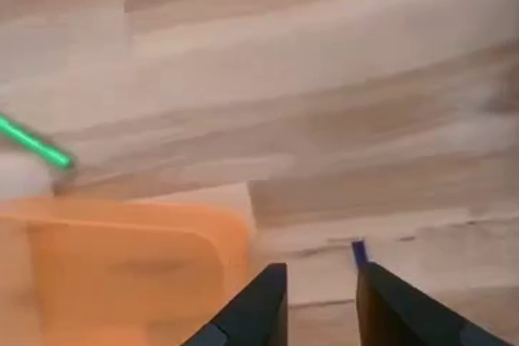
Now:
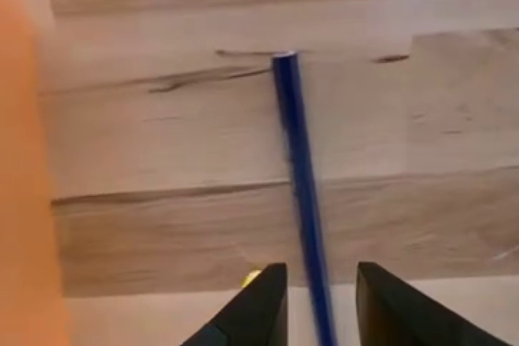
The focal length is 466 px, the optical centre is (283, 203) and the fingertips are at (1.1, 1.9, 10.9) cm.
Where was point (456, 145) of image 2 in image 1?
[446, 277]
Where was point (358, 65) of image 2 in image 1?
[392, 242]
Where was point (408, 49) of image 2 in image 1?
[414, 234]
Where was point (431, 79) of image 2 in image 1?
[427, 247]
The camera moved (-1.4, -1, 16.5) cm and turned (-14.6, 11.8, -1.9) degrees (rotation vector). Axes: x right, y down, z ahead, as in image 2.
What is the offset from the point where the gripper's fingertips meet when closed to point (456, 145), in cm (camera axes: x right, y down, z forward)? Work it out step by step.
Match in image 1: (446, 277)
Lens distortion: small
With the camera's turn undone = (446, 277) rotated by (14.6, -11.8, 1.9) degrees = (342, 160)
Shift in x = 342 - 456 = -114 px
Pixels from centre = 342 - 283 = 59 px
Depth = (focal length × move right - pixels from centre × move ahead) / shift = (466 × (-1.4) - 59 × 16.5) / (-114) = (-652.4 - 973.5) / (-114) = -1625.9 / (-114) = 14.3 cm
Right of the camera = (x - centre x) × depth / focal length = (456 - 283) × 14.3 / 466 = 5.3 cm
Down from the camera = (y - centre y) × depth / focal length = (145 - 203) × 14.3 / 466 = -1.8 cm
From the fingertips = (right, down, depth) - fingertips = (5.3, -1.8, 14.3) - (1.1, 1.9, 10.9) = (4.2, -3.7, 3.4) cm
If I closed now, would that point be between the fingertips? no
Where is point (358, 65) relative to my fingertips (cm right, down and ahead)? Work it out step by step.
Match in image 1: (392, 242)
Lens distortion: small
With the camera's turn undone = (392, 242) rotated by (14.6, -11.8, 1.9) degrees = (295, 124)
Shift in x = 295 - 358 = -63 px
Pixels from centre = 295 - 283 = 12 px
Depth = (focal length × move right - pixels from centre × move ahead) / shift = (466 × (-1.4) - 12 × 16.5) / (-63) = (-652.4 - 198) / (-63) = -850.4 / (-63) = 13.5 cm
Right of the camera = (x - centre x) × depth / focal length = (358 - 283) × 13.5 / 466 = 2.2 cm
Down from the camera = (y - centre y) × depth / focal length = (65 - 203) × 13.5 / 466 = -4.0 cm
From the fingertips = (right, down, depth) - fingertips = (2.2, -4.0, 13.5) - (1.1, 1.9, 10.9) = (1.1, -5.9, 2.6) cm
If I closed now, would that point be between the fingertips? no
